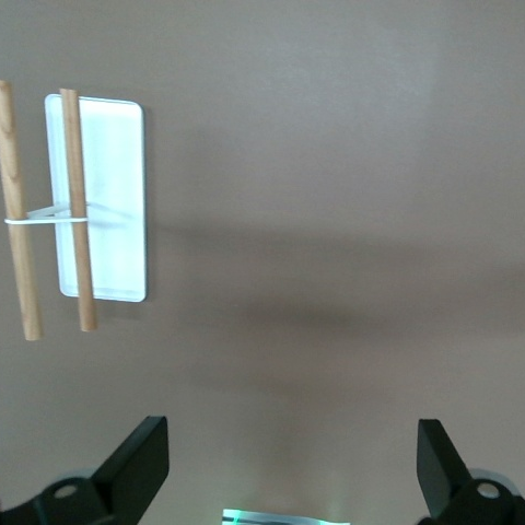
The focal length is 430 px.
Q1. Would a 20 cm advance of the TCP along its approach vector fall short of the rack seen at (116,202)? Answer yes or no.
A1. yes

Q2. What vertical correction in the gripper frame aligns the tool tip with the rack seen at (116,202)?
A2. up: 10.8 cm

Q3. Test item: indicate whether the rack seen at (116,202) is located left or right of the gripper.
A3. left

